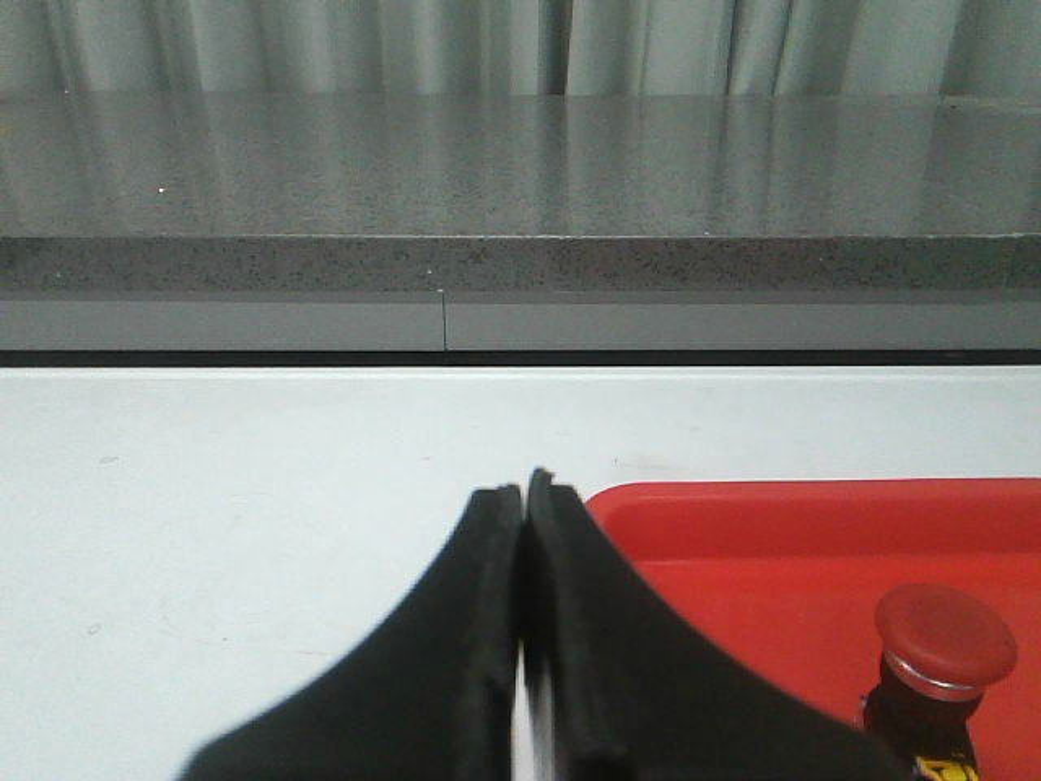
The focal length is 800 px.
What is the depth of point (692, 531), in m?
0.376
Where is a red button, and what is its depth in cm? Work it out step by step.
Position in the image: (949, 643)
Endpoints: (945, 586), (945, 698)
Span in pixels = 698 - 586 = 112 px
Actual span: about 3.6 cm
Distance = focal length * actual span / span in pixels = 800 * 3.6 / 112 = 25.7 cm
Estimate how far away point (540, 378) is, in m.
0.550
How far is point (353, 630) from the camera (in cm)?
34.4
